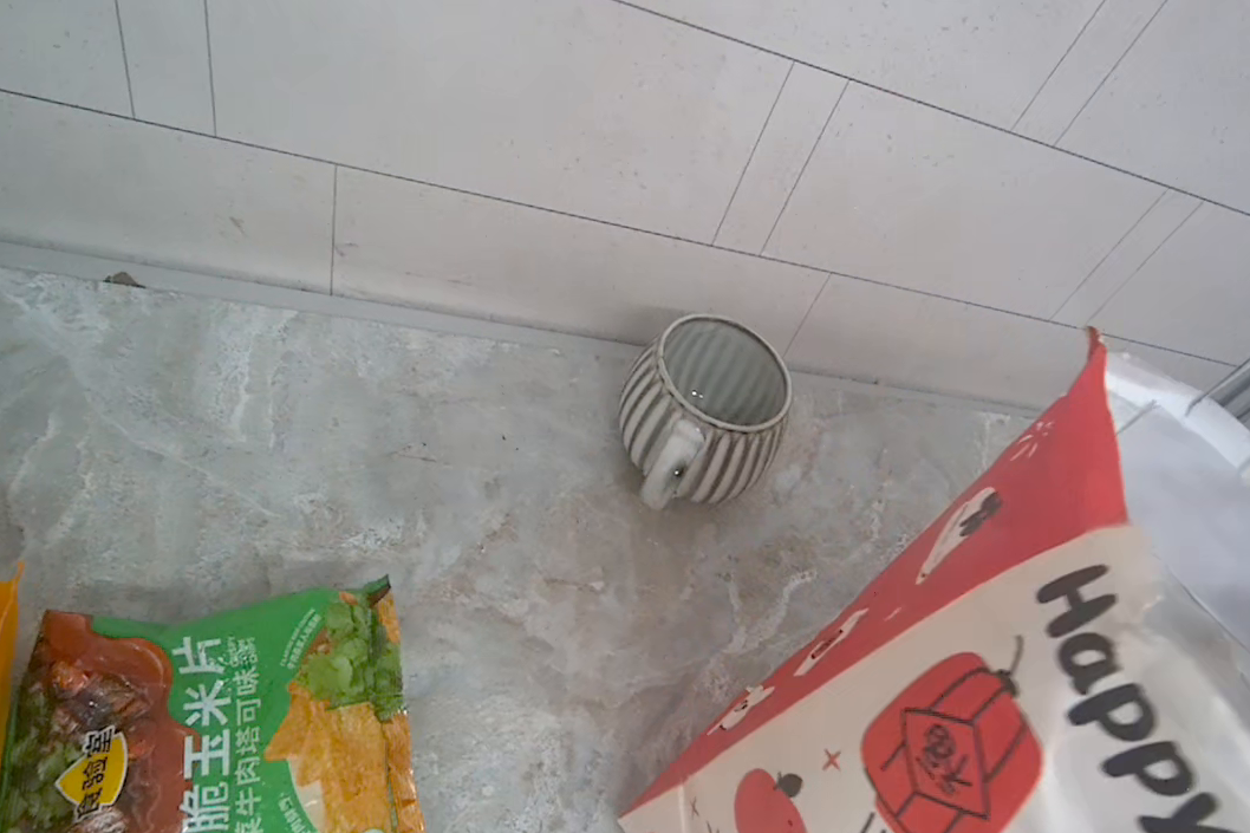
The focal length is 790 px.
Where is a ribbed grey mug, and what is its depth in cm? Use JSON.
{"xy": [703, 350], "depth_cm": 49.4}
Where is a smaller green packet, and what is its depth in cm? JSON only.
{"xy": [207, 778], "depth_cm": 30.5}
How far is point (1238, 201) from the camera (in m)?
0.585
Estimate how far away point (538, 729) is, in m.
0.390
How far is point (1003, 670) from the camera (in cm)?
19.3
